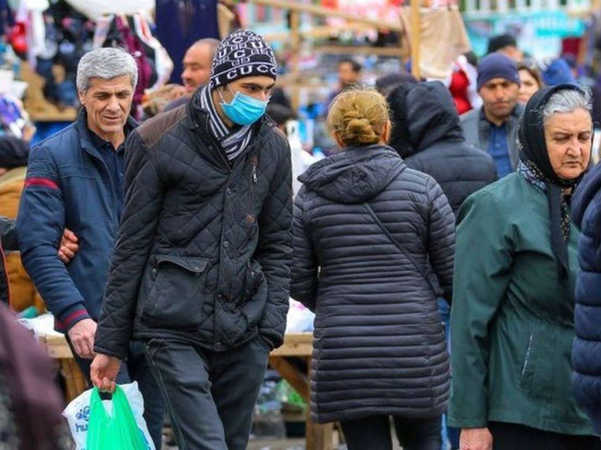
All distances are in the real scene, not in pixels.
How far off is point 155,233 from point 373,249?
99cm

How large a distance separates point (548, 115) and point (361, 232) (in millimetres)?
1211

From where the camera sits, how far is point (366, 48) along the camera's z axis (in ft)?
64.8

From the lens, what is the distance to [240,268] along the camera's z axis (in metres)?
6.10

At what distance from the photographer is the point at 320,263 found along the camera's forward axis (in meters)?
6.86

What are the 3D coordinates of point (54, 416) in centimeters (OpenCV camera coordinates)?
(-43, 33, 291)

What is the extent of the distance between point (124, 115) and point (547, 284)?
219cm

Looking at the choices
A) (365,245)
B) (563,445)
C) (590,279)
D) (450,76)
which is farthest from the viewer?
(450,76)

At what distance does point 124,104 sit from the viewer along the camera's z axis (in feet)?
22.9

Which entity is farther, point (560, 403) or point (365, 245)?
point (365, 245)

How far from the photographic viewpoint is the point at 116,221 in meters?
6.92

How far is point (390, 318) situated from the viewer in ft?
21.6

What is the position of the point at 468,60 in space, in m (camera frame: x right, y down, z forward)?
(1.20, -1.18, 11.94)

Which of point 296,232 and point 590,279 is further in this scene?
point 296,232

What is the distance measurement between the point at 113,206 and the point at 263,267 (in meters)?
0.91

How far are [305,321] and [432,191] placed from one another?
205 cm

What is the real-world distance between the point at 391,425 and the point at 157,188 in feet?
14.4

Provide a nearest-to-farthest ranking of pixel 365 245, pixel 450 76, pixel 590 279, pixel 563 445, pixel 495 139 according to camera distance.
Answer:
pixel 590 279 → pixel 563 445 → pixel 365 245 → pixel 495 139 → pixel 450 76

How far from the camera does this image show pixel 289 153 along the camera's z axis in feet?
21.0

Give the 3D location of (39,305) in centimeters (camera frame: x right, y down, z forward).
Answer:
(-143, 44, 910)

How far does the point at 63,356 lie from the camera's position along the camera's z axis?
27.7 feet

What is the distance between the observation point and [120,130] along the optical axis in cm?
699

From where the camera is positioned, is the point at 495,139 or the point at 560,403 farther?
the point at 495,139
